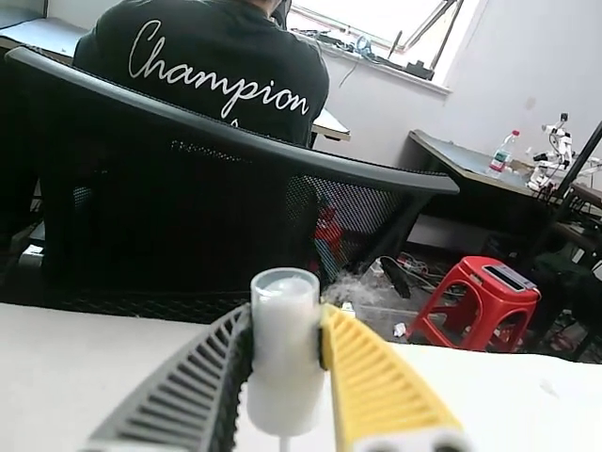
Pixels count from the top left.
Q1. how far away is the spot at pixel [195, 66] from the camera in this shot
Answer in a sentence.
A1. The spot at pixel [195, 66] is at a depth of 27.8 inches.

Q2. What's the depth to the spot at pixel [308, 194]? Answer in a sentence.
A2. The range from the camera to the spot at pixel [308, 194] is 21.6 inches.

Q3. Estimate the distance from the camera to the spot at pixel [152, 17]. Answer in a sentence.
A3. In camera coordinates, the spot at pixel [152, 17] has a depth of 27.1 inches.

Q4. Measure how far the spot at pixel [506, 112] and the spot at pixel [434, 135] are from each other. Answer in a sentence.
A4. The direct distance between the spot at pixel [506, 112] and the spot at pixel [434, 135] works out to 16.0 inches.

Q5. Could you estimate how far the spot at pixel [506, 112] is from the camera? Answer in a sentence.
A5. From the look of it, the spot at pixel [506, 112] is 91.1 inches from the camera.

